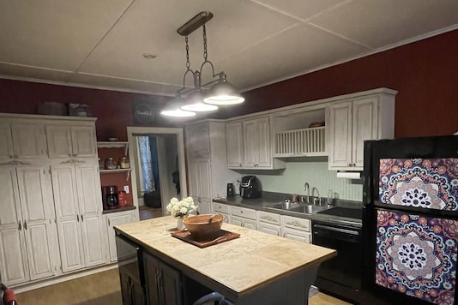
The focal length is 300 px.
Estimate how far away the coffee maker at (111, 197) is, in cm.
444.5
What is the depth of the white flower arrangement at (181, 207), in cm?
270.5
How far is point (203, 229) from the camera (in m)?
2.395
